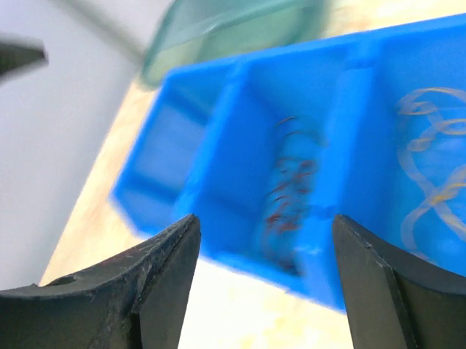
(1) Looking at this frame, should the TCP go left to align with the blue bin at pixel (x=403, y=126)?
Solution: No.
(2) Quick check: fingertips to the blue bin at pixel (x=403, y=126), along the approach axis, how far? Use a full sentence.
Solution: The blue bin at pixel (x=403, y=126) lies ahead of the gripper tips, along the gripper axis, by 17.6 cm.
